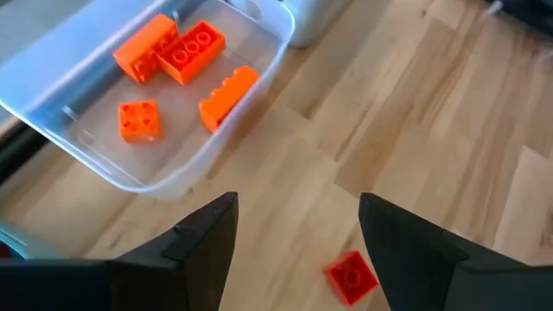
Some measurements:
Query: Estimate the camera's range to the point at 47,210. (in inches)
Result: Close to 9.1 inches.
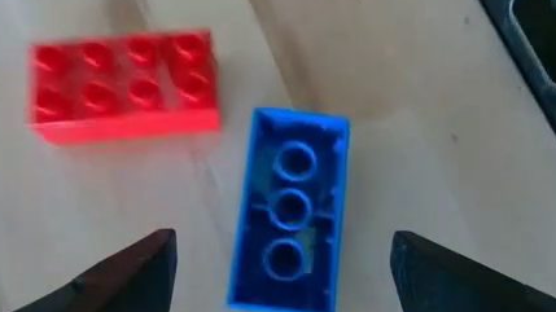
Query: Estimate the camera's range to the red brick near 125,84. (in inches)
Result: Close to 5.6 inches.
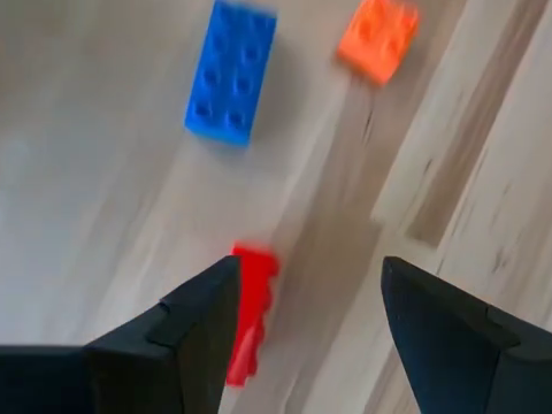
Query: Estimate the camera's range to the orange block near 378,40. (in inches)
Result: Close to 7.2 inches.
